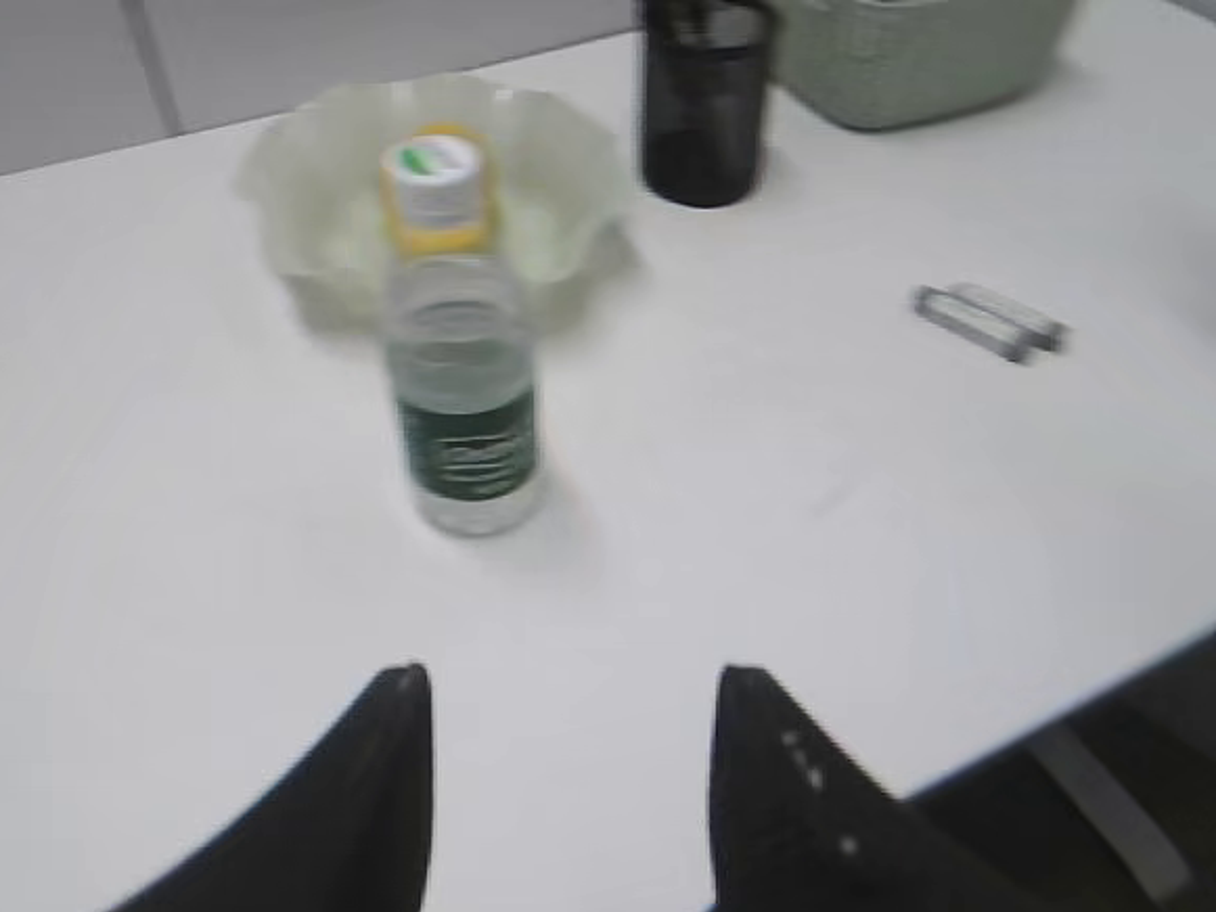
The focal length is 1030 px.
- Pushing it away from the image centre, which direction does the erasers go: left or right?
[a] left [b] right
- [b] right
- Suppose the erasers and the bottle near x=467, y=377 swapped positions. From the camera's view, which side of the erasers would the bottle near x=467, y=377 sit on, left or right?
[a] left [b] right
- [b] right
